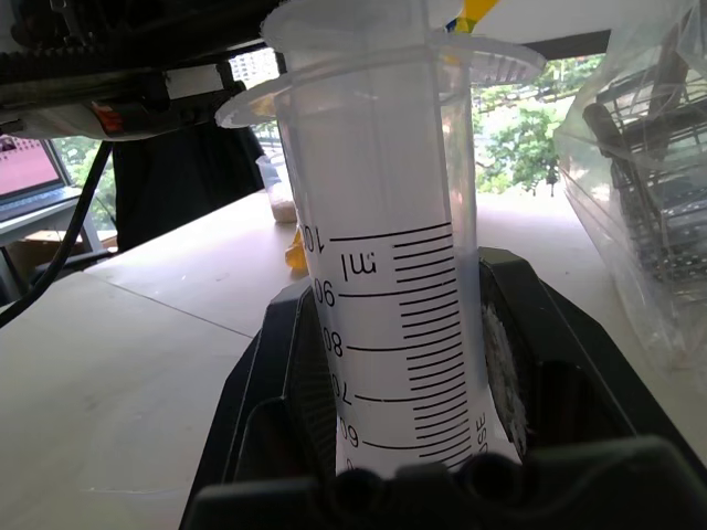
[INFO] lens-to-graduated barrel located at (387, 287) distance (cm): 7.6
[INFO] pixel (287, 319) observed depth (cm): 8.0
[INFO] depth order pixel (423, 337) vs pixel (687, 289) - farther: pixel (687, 289)
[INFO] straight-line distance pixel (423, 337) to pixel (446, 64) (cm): 4.6
